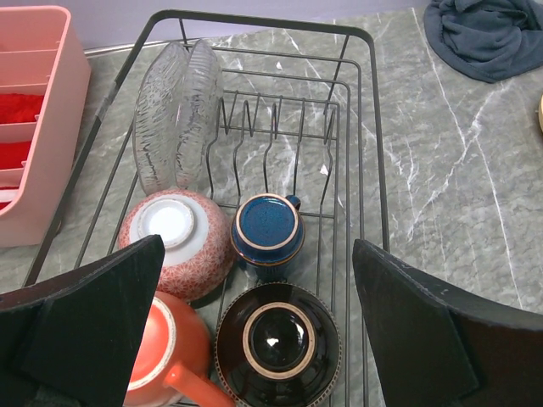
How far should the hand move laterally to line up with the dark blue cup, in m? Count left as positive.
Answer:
-0.004
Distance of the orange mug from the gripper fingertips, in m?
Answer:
0.103
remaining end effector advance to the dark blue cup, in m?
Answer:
0.071
